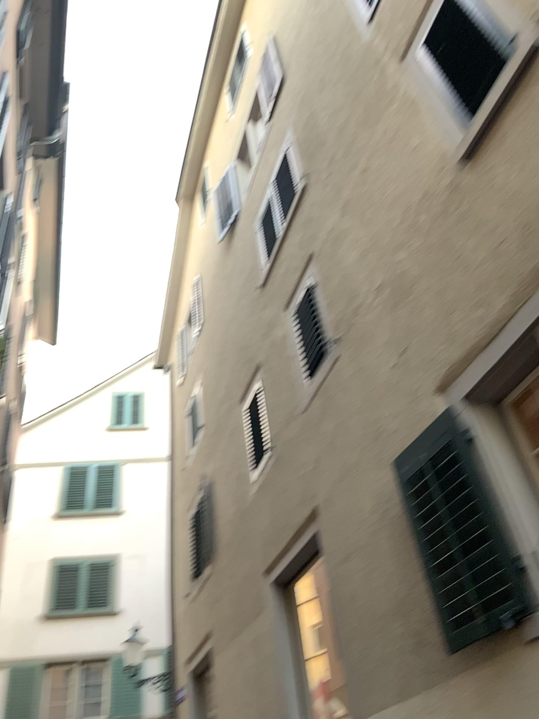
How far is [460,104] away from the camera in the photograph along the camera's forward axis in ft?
14.9

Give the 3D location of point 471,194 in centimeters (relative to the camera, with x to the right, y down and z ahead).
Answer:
(142, -116, 425)

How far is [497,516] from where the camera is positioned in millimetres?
3650

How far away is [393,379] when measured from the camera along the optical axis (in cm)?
492

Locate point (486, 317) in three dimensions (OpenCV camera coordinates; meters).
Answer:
(1.42, -0.27, 3.99)

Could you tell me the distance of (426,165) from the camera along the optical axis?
15.9 feet

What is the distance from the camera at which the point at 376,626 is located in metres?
4.83

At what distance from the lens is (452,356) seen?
14.0 feet

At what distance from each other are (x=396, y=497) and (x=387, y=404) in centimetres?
75

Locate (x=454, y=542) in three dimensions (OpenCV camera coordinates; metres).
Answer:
(1.18, 1.18, 3.87)

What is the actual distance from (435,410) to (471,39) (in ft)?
8.92

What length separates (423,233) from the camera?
15.6 feet

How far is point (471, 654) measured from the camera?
3.74 meters

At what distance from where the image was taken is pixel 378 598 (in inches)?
189
